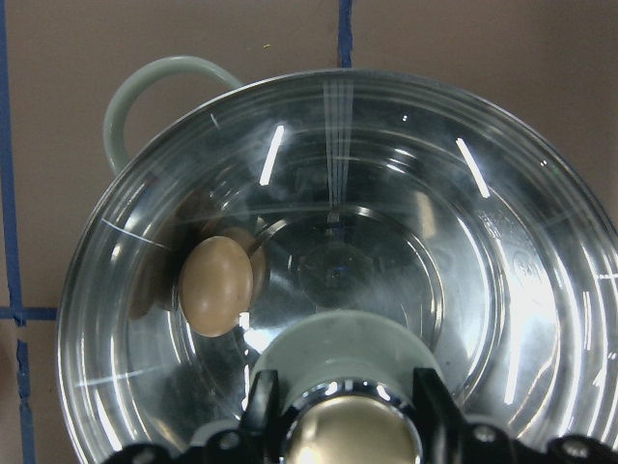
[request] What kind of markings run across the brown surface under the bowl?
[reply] There are straight dark blue lines running across it.
[request] Tell me which of the spot at (470, 87) and the spot at (94, 304) is more distant from the lens.
[reply] spot at (470, 87)
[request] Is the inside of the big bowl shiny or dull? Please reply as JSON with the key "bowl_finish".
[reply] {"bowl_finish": "shiny"}
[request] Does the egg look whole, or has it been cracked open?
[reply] The egg looks whole and uncracked.
[request] i need the depth for the egg at (217, 284)
Measure in m. No need to be exact.
[reply] 0.25
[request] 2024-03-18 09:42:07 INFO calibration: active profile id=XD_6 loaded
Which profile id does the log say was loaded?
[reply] Profile id XD_6
